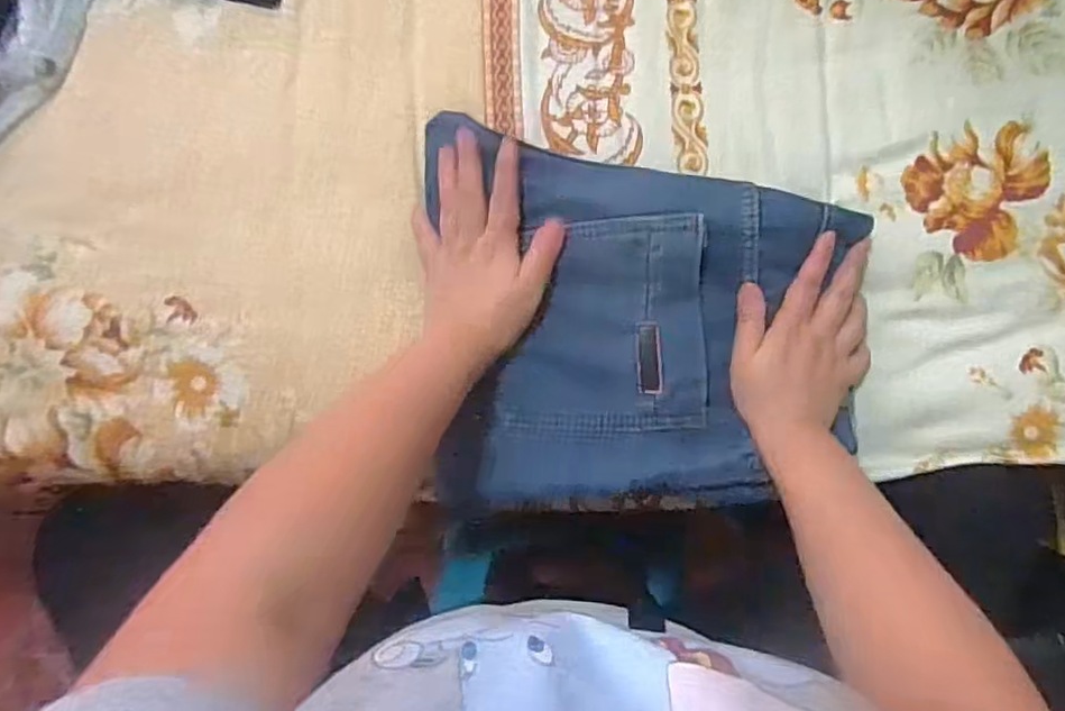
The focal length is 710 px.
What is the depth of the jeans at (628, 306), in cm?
49.4
